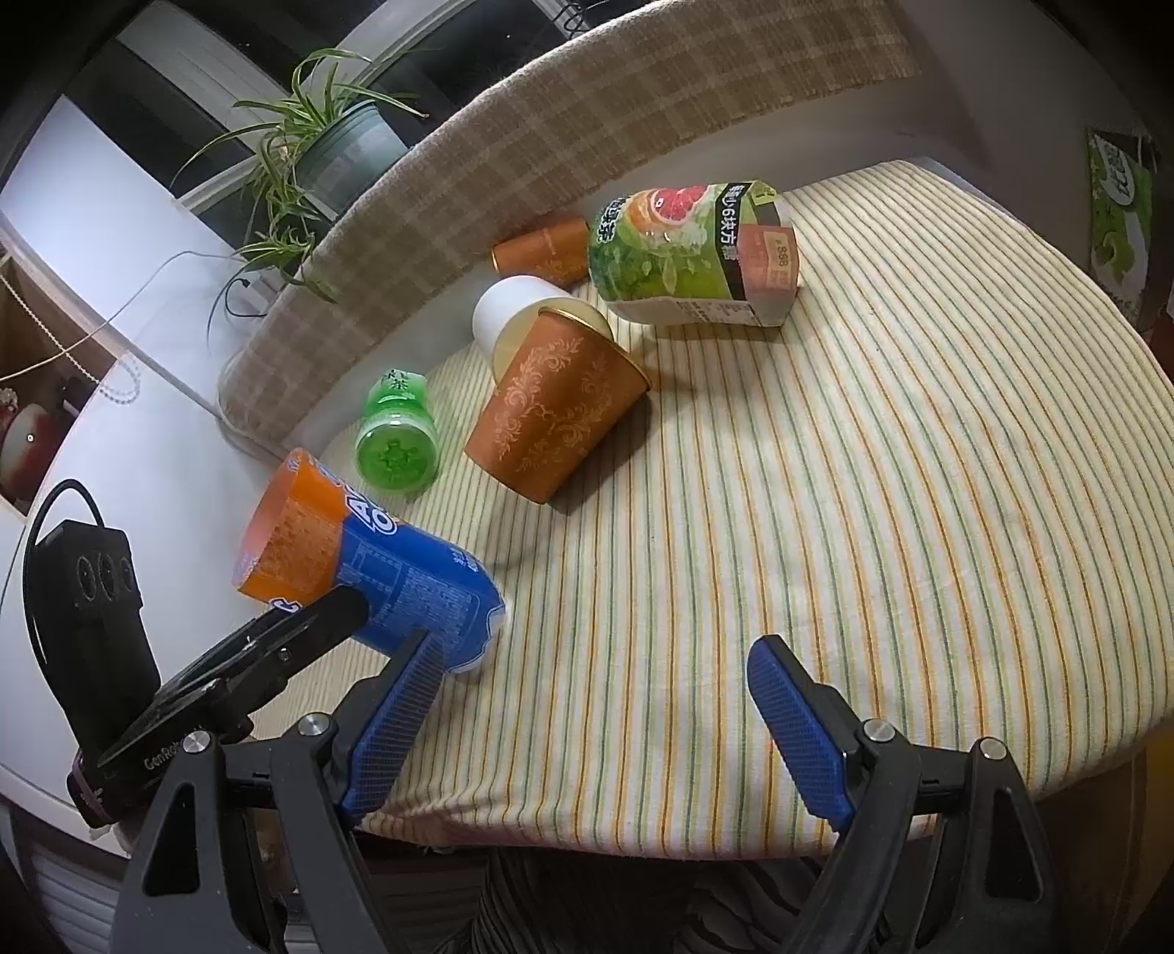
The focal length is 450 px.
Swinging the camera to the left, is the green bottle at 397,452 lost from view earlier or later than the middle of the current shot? later
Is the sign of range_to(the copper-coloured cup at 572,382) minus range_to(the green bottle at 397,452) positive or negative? negative
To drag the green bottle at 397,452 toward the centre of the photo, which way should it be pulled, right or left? right
